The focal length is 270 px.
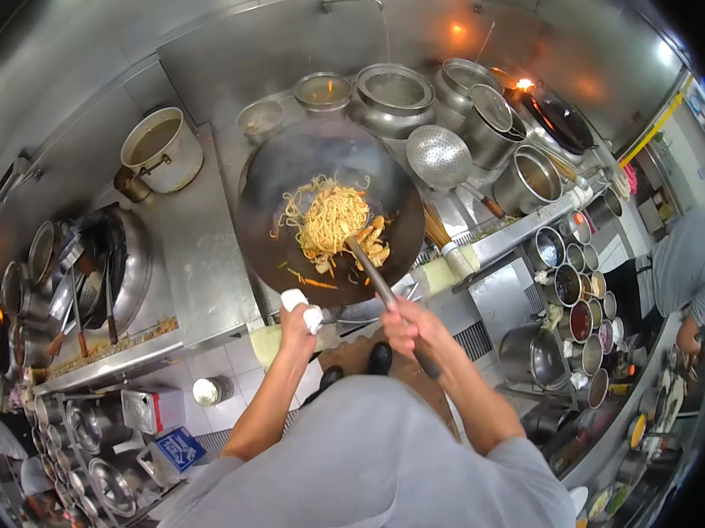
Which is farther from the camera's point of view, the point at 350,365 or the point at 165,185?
the point at 350,365

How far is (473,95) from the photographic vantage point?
822 millimetres

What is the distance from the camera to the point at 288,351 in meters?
0.46

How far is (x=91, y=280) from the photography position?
0.67 metres

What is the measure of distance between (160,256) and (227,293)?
1.103 ft

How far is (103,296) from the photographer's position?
2.000 ft

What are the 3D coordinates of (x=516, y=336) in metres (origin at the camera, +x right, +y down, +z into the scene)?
(0.906, 0.391, 1.251)

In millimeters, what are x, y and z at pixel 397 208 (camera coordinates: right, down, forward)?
(117, -143, 687)

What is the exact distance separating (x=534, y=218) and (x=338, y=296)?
2.775ft

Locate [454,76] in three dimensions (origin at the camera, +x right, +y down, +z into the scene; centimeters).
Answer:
(54.8, -95.3, 107.0)

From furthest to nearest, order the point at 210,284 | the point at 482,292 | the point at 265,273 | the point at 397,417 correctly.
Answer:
the point at 482,292 > the point at 210,284 > the point at 265,273 > the point at 397,417

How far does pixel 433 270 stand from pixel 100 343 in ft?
4.33

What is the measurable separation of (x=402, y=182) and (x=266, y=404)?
0.59 m

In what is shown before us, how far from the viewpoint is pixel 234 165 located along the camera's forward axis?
0.92 metres

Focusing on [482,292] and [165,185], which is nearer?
[165,185]

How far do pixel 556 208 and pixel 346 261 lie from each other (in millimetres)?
970

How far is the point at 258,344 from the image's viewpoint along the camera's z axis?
2.315 ft

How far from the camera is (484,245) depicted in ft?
2.73

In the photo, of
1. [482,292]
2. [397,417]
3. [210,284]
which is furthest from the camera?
[482,292]

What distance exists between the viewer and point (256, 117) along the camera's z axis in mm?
965

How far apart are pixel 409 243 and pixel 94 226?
1.15 m

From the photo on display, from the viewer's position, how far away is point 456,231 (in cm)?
87.9
